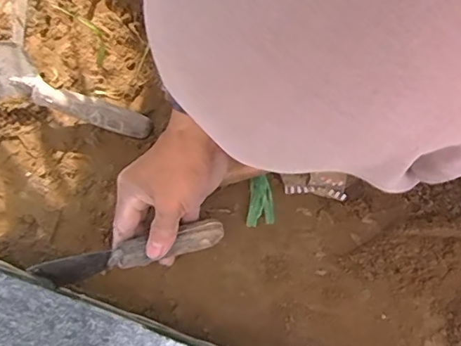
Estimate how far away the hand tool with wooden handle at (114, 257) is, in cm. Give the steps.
Endpoints: (36, 277), (223, 227)
Real span ≈ 17.7 cm
Span in the image = √((223 - 36)² + (277 - 227)²) = 194 px
Focal length ≈ 480 px
Distance = focal length × real span / span in the image = 480 × 17.7 / 194 = 43.8 cm
